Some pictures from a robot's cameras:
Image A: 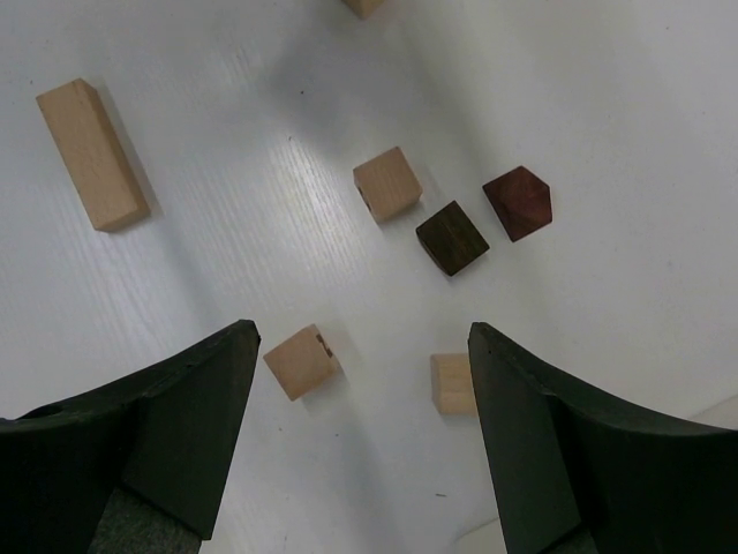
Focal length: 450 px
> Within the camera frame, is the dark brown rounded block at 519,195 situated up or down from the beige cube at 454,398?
Up
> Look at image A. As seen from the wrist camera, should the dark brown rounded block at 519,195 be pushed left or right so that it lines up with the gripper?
Left
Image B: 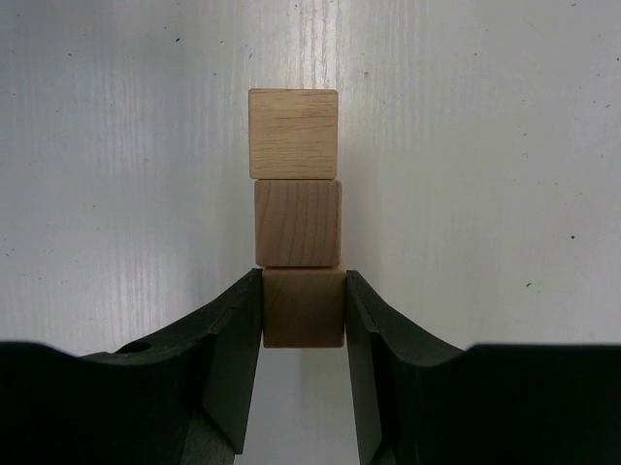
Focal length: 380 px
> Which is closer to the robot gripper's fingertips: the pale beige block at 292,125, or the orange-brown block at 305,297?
The orange-brown block
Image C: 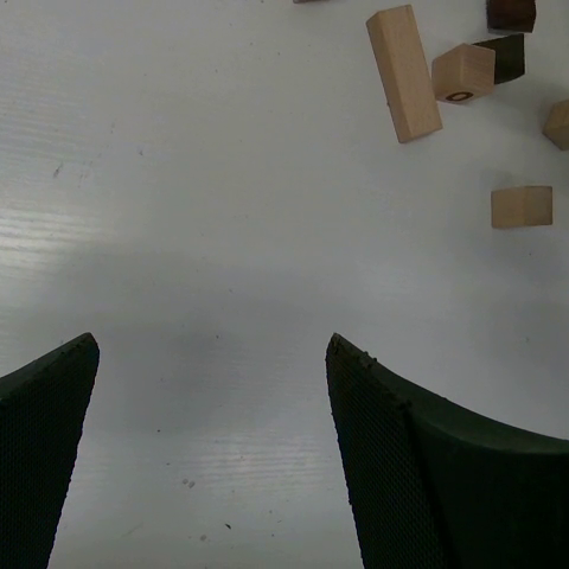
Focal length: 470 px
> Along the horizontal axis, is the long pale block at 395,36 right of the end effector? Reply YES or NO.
YES
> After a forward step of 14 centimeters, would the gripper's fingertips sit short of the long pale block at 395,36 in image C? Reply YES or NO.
YES
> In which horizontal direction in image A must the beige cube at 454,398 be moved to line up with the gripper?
Left
